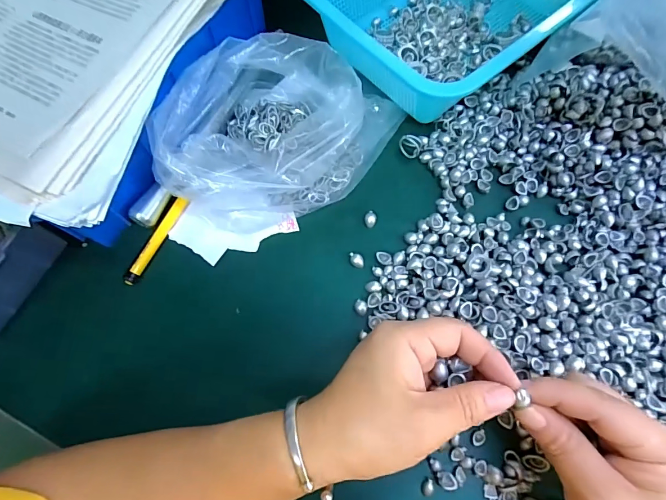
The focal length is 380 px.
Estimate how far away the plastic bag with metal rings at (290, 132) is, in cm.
30.4
